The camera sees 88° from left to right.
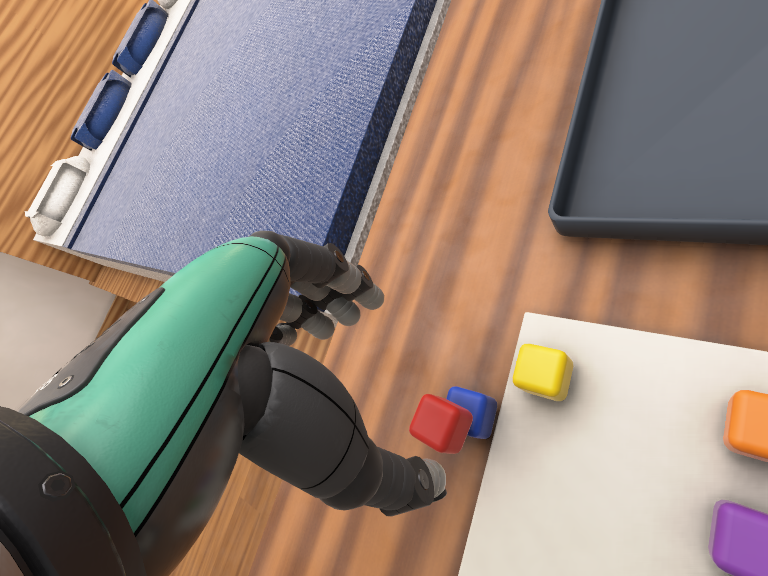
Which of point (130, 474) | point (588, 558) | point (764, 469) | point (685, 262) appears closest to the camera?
point (130, 474)

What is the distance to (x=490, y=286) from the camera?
1.002ft

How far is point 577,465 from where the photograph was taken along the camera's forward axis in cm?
22.7

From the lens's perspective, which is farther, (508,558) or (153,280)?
(153,280)

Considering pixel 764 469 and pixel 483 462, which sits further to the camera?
pixel 483 462

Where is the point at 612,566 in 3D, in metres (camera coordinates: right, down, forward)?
(0.118, 0.143, 0.203)

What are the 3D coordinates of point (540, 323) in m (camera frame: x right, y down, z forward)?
(0.106, 0.024, 0.267)

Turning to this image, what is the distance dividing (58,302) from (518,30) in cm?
274.3

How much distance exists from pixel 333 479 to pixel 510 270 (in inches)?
9.15

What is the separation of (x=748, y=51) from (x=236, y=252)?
346 mm

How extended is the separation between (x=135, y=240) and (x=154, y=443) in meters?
1.374

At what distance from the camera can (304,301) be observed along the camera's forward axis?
0.215 m

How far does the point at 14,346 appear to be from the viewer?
212.6 centimetres

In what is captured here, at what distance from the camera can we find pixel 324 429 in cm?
10.0

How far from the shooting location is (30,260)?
192.0 cm

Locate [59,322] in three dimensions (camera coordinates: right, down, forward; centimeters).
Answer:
(-186.0, 19.8, 226.4)

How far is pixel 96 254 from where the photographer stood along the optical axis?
1373mm

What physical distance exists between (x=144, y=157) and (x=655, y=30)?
161.3 centimetres

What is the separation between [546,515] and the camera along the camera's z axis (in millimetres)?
227

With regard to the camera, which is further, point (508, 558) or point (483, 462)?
point (483, 462)

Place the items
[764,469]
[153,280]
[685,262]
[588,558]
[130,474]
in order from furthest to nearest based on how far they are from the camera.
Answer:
[153,280]
[685,262]
[588,558]
[764,469]
[130,474]

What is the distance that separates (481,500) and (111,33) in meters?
2.753

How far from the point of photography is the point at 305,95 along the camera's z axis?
94.7cm
